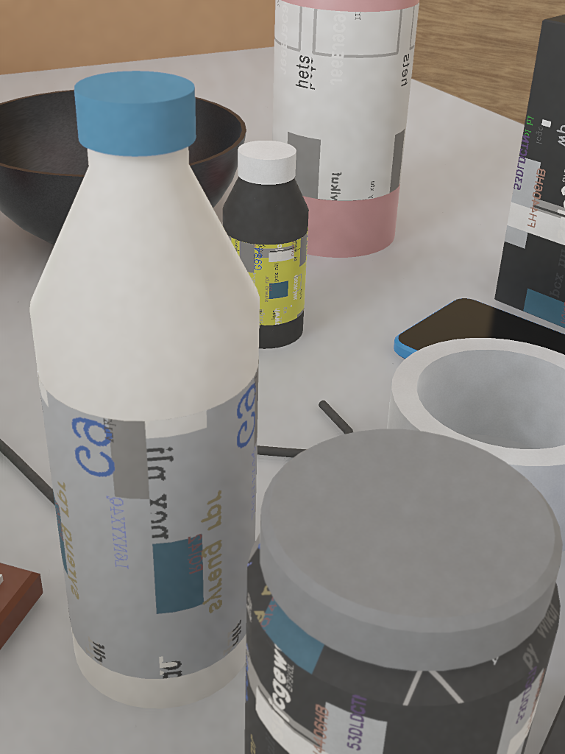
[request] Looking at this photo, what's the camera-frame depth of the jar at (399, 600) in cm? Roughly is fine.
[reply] About 18 cm.
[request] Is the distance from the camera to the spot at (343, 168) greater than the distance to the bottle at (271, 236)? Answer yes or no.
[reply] Yes.
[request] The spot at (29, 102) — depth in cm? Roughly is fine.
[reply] About 66 cm.
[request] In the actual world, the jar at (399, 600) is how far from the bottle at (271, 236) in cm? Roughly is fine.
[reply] About 32 cm.
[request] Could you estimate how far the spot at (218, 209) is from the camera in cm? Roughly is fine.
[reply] About 68 cm.
